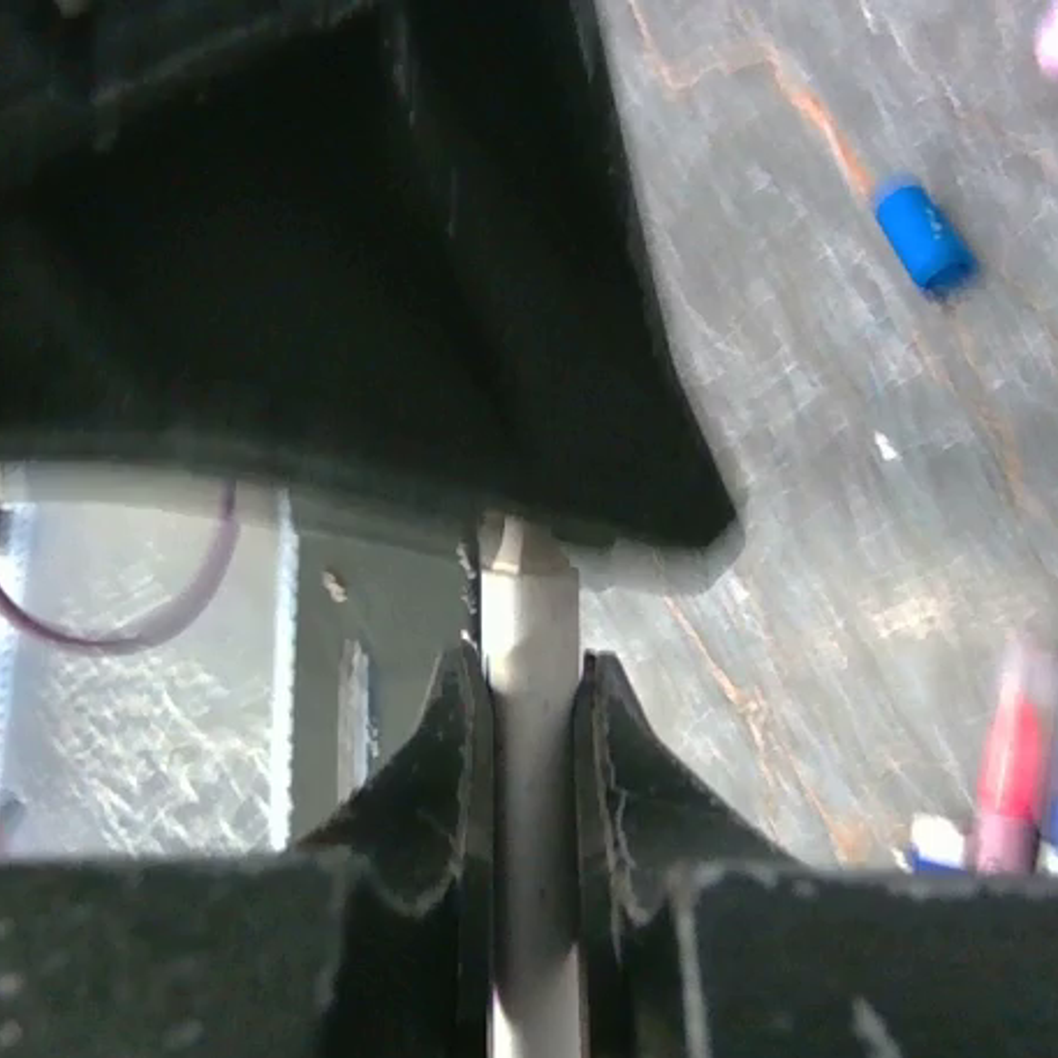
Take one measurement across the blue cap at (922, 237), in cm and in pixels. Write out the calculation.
Real size ≈ 3.5 cm
Opposite edges: (887, 184), (956, 288)
Size in the image = √((956 − 887)² + (288 − 184)²) = 125 px
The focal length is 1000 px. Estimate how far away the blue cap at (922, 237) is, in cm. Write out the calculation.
Depth = focal length × real size / size in the image = 1000 × 3.5 / 125 = 28.0 cm
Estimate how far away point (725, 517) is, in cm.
12.9
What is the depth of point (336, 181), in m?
0.09
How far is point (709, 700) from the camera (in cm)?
29.9
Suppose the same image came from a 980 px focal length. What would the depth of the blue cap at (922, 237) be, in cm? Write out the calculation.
Depth = focal length × real size / size in the image = 980 × 3.5 / 125 = 27.4 cm
